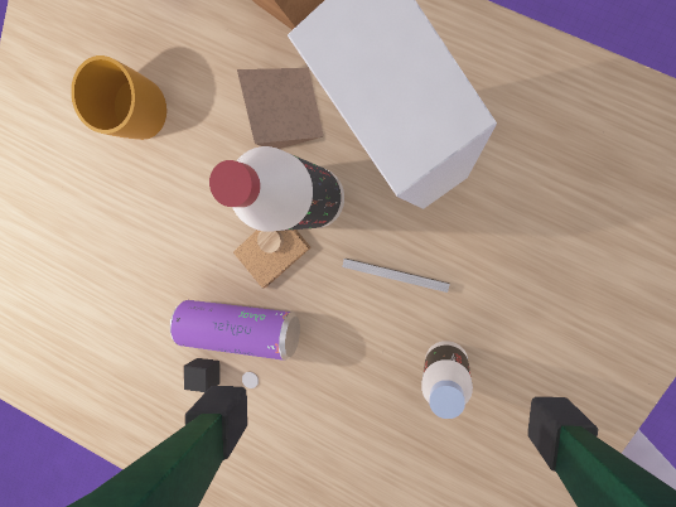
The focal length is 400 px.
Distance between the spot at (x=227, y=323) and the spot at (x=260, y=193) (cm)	19.4
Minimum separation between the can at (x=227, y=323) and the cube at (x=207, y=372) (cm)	2.4
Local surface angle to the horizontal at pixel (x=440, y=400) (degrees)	0
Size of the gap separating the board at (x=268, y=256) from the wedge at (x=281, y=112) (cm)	6.4
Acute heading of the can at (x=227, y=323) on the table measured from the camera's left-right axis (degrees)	4
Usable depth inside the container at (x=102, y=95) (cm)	4.9
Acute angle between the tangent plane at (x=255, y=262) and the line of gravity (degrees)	90
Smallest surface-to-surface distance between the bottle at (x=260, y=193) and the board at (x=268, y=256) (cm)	0.7
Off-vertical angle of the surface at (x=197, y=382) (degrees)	90
